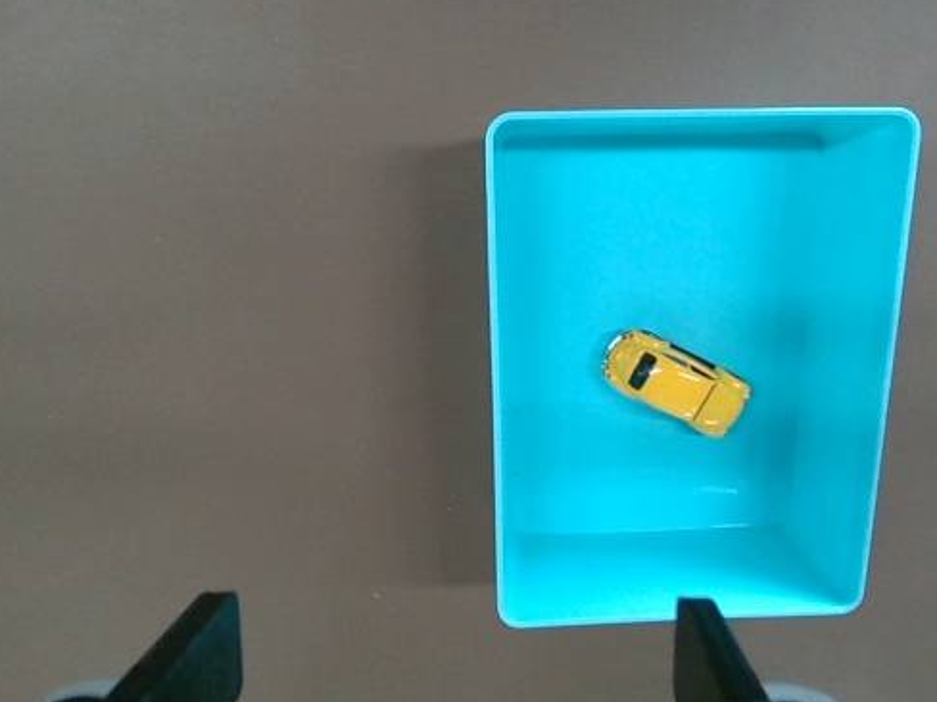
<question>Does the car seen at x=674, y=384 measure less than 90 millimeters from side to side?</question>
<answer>yep</answer>
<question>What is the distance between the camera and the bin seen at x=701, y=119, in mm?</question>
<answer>422</answer>
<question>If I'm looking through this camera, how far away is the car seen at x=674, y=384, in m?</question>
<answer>0.516</answer>
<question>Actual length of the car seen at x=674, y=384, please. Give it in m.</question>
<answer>0.108</answer>
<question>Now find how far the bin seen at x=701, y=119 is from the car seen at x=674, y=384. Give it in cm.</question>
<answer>18.2</answer>
